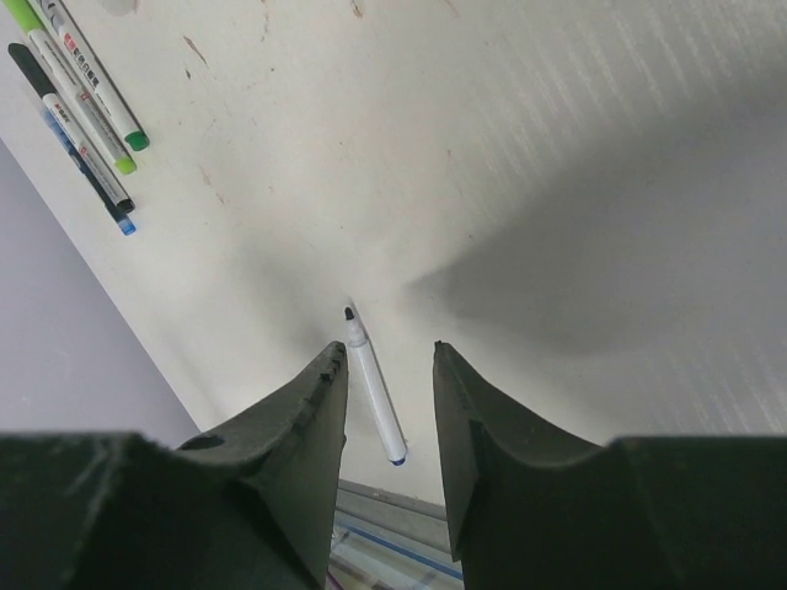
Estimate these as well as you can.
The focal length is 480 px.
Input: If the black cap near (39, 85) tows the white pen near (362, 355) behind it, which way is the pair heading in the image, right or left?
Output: Left.
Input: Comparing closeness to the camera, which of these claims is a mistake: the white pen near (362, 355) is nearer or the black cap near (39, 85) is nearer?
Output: The black cap is nearer.
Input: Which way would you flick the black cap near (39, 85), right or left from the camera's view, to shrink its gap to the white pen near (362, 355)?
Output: Right.
